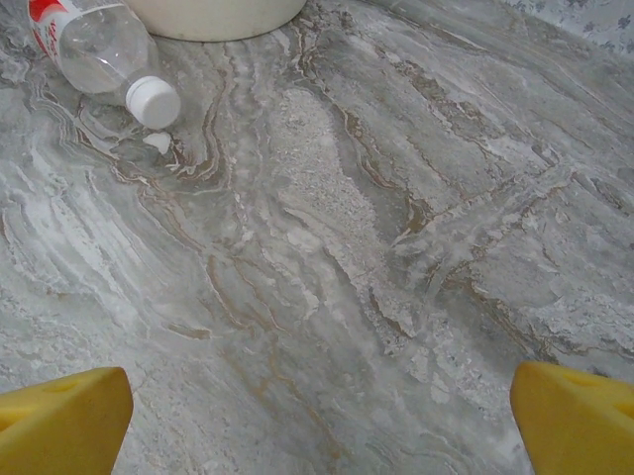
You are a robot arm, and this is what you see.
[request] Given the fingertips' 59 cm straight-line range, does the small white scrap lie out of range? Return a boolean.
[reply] False
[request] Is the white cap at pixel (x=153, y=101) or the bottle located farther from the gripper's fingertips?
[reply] The bottle.
